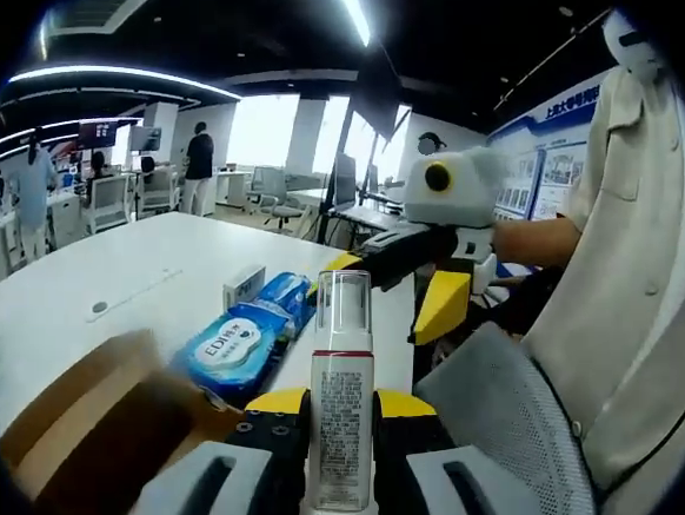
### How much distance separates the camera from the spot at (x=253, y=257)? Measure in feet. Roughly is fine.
2 feet

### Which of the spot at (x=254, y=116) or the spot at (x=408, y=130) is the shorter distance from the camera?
the spot at (x=408, y=130)

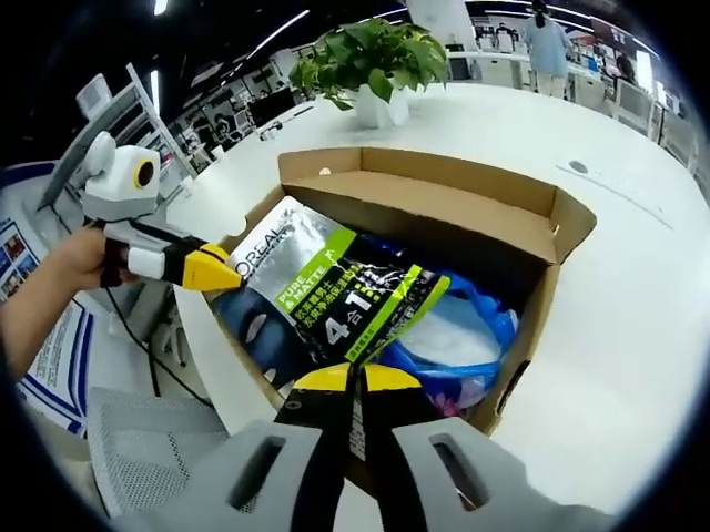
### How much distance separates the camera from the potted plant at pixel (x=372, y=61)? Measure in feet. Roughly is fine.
1 foot

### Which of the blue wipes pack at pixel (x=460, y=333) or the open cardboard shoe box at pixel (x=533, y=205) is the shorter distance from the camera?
the blue wipes pack

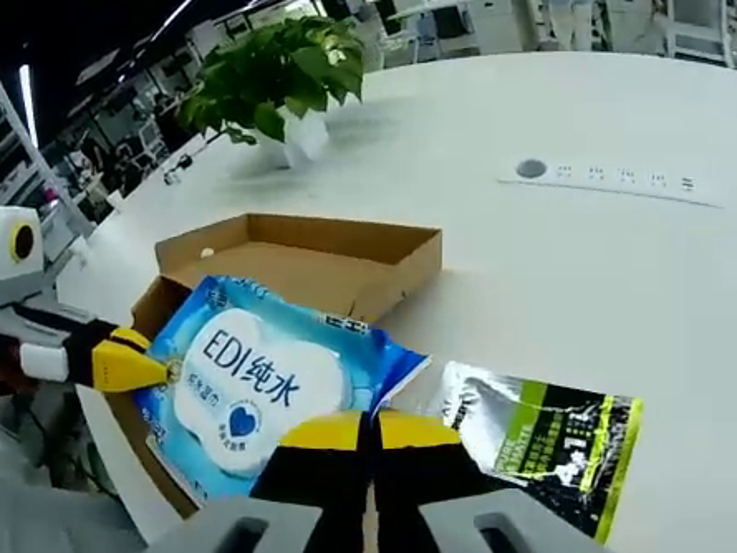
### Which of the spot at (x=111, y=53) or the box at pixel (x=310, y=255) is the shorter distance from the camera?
the box at pixel (x=310, y=255)

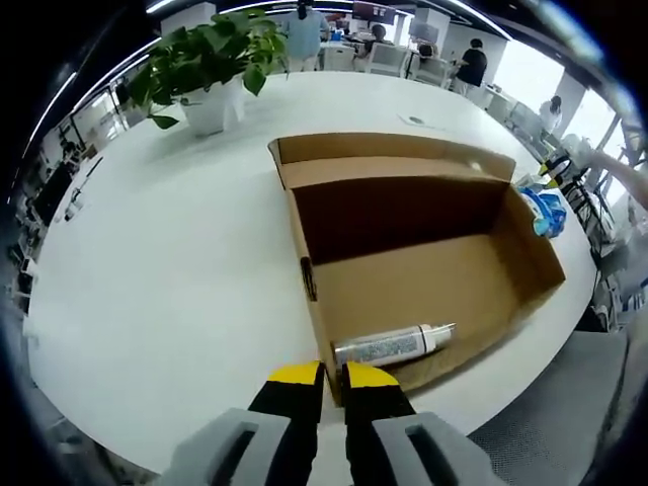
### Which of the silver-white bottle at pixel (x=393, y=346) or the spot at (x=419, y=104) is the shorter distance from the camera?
the silver-white bottle at pixel (x=393, y=346)

